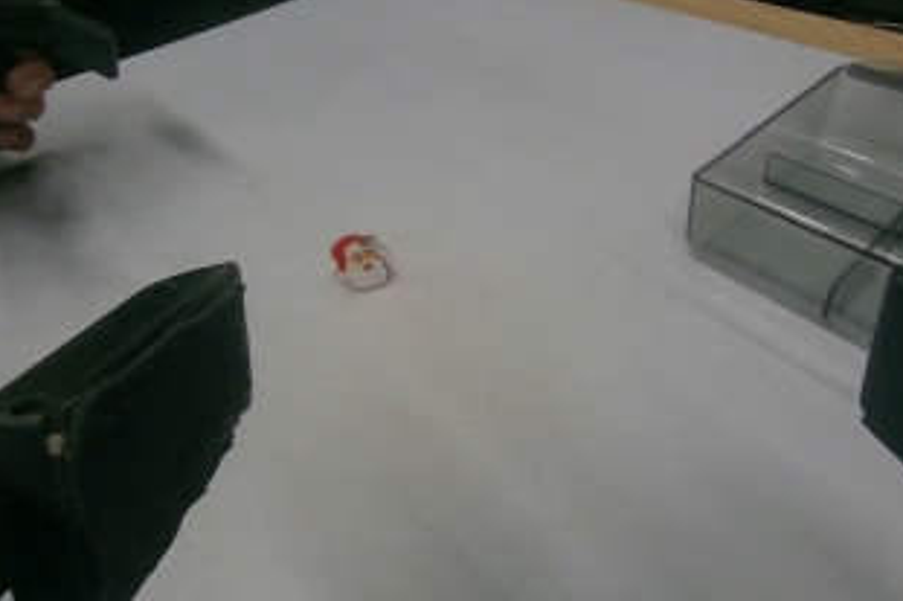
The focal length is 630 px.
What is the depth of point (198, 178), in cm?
36.2
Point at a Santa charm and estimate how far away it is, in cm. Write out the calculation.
Position in the image: (361, 274)
Opposite edges: (361, 236), (361, 288)
Apparent size = 288 − 236 = 52 px
Real size ≈ 2.3 cm
Distance = focal length × real size ÷ apparent size = 630 × 2.3 ÷ 52 = 27.9 cm
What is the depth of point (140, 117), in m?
0.426
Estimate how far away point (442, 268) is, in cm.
28.7
